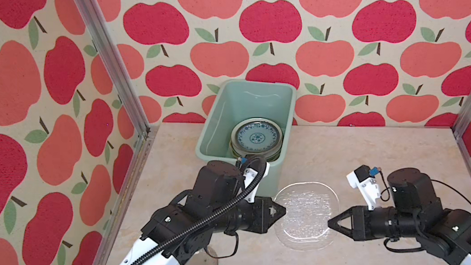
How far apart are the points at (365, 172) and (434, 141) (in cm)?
67.2
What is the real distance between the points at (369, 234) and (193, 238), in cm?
32.9
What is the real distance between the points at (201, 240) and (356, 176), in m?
0.334
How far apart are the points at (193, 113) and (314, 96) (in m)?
0.452
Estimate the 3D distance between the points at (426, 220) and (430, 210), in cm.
1.9
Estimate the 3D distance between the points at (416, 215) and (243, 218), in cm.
29.6
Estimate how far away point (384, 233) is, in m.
0.613
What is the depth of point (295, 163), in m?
1.137
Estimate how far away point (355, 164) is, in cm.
113.7
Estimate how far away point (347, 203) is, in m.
1.036
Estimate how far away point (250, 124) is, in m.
1.169
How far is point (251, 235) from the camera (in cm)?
96.5
